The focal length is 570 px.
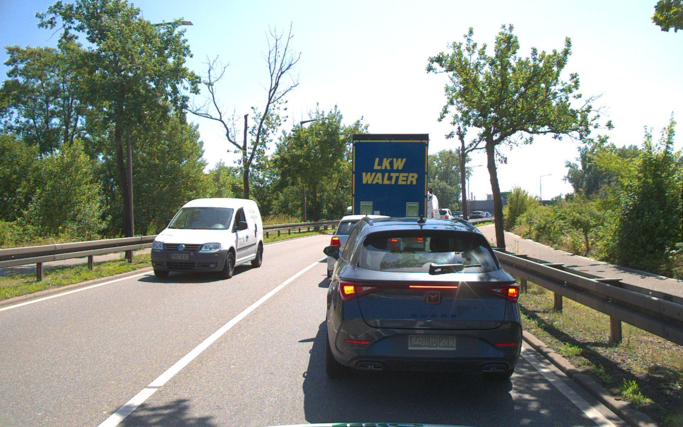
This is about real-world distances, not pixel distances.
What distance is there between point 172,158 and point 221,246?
18124 mm

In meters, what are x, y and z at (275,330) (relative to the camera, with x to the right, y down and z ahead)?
(-0.94, 1.51, 7.53)

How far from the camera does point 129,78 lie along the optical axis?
17.0 meters

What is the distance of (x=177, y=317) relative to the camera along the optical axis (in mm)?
8340

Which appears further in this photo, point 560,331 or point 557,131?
point 557,131

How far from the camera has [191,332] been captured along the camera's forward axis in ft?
23.9

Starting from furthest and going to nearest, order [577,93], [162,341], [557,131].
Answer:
1. [577,93]
2. [557,131]
3. [162,341]

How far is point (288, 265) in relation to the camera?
16.2 metres

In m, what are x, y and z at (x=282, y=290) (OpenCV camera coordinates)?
(-1.27, 1.50, 11.24)

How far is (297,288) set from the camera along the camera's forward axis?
11489mm

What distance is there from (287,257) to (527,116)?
881 centimetres

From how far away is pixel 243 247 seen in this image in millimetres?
14046

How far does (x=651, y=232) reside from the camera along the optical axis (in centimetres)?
1341

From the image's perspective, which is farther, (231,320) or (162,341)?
(231,320)

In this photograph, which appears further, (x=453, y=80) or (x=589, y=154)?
(x=589, y=154)

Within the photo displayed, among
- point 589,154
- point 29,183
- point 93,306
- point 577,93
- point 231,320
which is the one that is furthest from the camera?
point 29,183

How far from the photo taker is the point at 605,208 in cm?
1962

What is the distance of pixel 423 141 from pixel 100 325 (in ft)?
44.3

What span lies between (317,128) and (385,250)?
120 feet

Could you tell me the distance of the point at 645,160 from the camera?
14073mm

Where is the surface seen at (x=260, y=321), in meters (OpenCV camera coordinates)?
(-1.21, 1.48, 8.03)

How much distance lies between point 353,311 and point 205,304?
5425 mm

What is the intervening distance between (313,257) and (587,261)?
849cm
